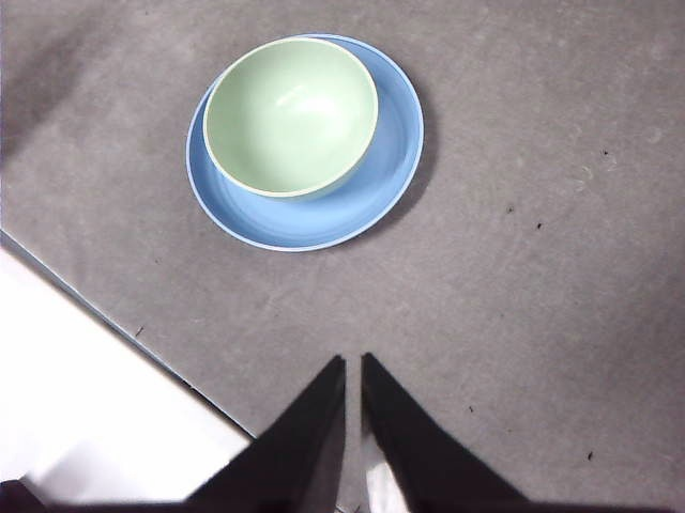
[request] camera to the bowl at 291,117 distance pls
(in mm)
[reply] Close to 439 mm.
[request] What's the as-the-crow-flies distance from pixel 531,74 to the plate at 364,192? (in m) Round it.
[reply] Around 0.18 m.
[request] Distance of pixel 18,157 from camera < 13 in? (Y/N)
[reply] N
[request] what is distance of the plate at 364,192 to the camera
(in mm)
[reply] Looks like 417 mm.
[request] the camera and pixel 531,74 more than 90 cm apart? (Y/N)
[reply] N
